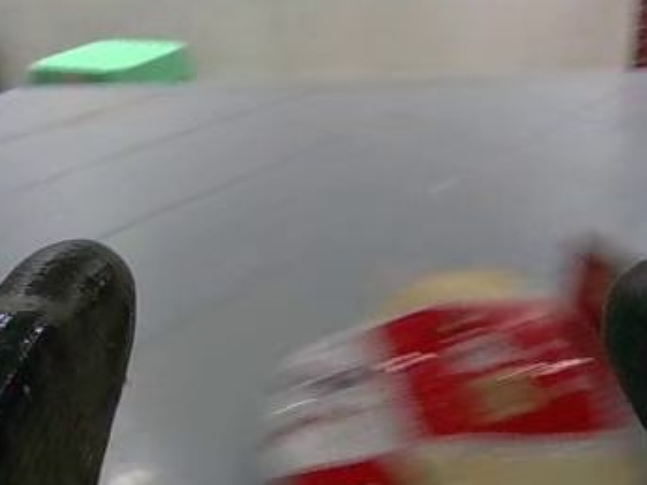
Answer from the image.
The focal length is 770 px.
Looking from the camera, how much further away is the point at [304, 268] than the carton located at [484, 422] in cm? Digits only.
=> 14.1
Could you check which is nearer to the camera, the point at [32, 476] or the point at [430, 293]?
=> point at [32, 476]
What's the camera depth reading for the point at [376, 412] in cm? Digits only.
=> 26.1
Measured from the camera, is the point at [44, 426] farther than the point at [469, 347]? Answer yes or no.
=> no
